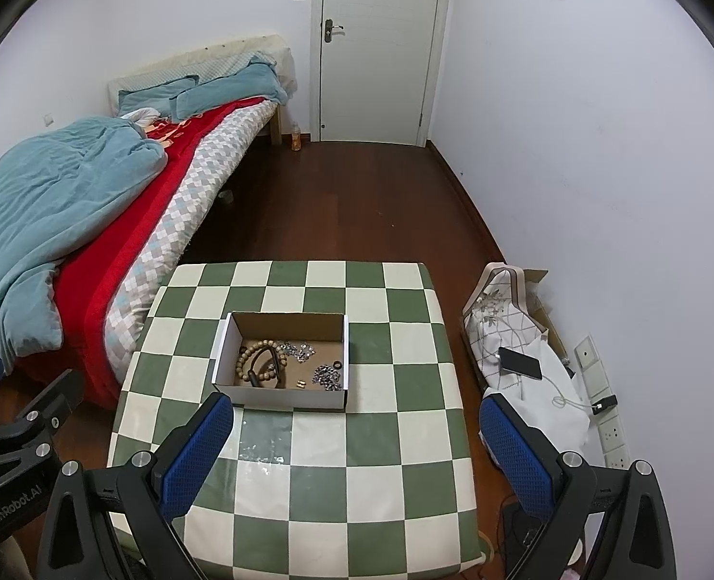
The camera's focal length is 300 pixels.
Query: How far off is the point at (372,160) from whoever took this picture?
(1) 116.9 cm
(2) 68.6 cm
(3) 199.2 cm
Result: (3)
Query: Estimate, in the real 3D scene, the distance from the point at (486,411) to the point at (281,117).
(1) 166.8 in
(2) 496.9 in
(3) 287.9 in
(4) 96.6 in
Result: (4)
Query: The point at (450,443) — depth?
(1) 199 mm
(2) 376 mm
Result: (2)
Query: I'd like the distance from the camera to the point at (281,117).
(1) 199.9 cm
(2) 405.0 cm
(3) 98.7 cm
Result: (1)
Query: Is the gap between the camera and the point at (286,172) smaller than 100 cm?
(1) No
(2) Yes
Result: (1)
